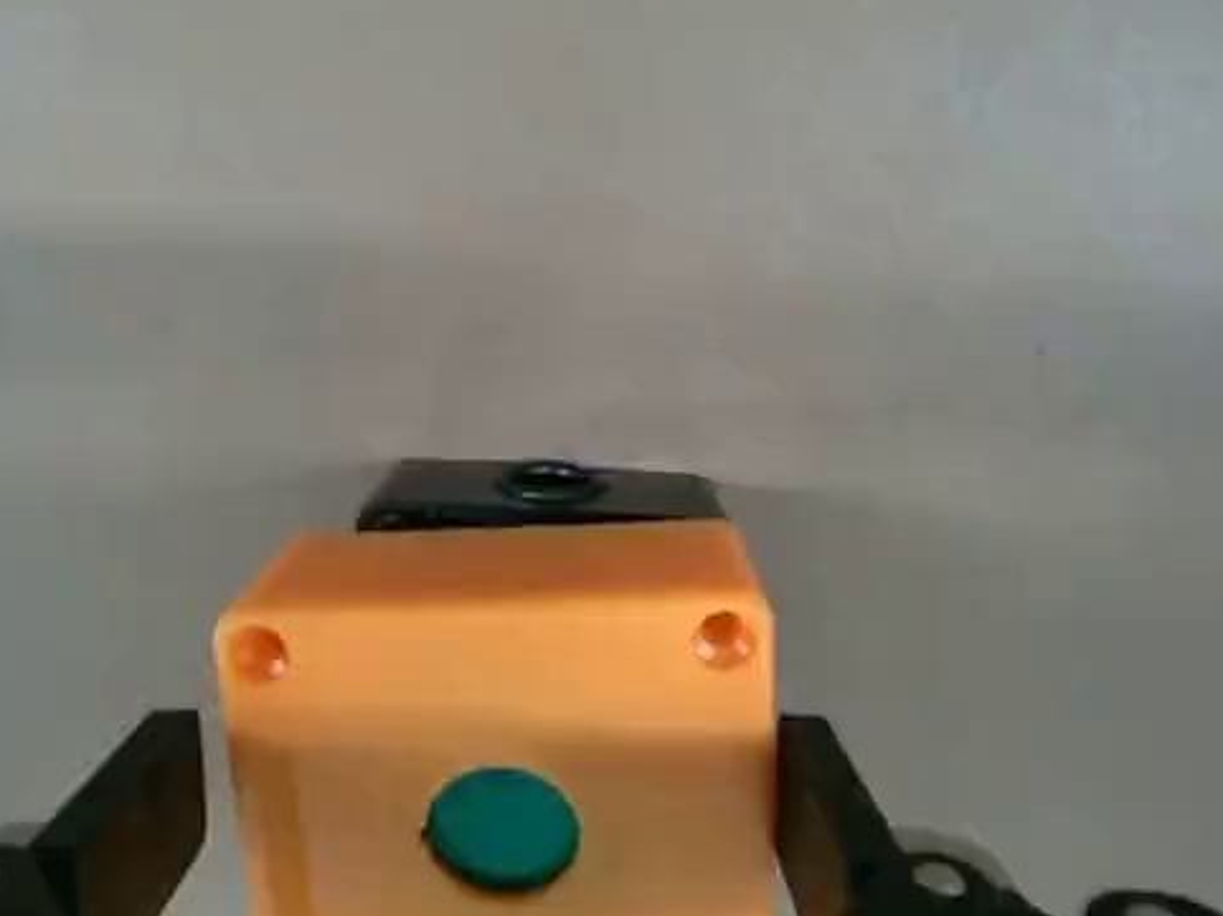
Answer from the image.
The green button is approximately 2.2 centimeters in width.
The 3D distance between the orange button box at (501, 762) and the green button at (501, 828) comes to 1.0 centimeters.
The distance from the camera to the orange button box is 13.2 centimeters.
